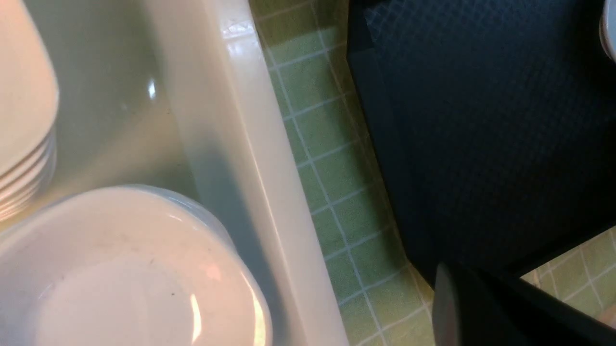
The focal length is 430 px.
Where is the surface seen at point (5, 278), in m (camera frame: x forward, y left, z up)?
(0.175, 0.122, -0.040)

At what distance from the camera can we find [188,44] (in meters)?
0.22

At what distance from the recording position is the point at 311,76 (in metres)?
0.32

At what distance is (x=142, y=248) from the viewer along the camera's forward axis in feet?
0.64

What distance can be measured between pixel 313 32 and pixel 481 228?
22.1cm

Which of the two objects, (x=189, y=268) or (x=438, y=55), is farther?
(x=438, y=55)

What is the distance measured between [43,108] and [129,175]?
0.09m

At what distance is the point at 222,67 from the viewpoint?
0.19 meters

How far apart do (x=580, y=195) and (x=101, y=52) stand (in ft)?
1.44

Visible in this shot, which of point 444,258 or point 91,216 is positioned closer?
point 91,216

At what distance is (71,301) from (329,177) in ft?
0.61

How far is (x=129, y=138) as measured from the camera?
301 mm

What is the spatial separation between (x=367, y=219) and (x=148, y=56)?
19.8 centimetres

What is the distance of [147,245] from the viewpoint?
196mm

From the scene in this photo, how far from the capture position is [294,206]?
194 millimetres

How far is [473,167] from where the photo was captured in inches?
14.80

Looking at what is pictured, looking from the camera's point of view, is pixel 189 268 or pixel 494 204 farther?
pixel 494 204

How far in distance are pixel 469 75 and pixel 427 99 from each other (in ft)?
0.16

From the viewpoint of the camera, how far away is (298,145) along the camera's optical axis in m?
0.31

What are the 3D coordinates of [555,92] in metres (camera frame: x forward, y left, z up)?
(0.409, -0.229, 0.080)

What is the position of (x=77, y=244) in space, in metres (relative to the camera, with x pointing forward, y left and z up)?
(0.186, 0.099, -0.028)
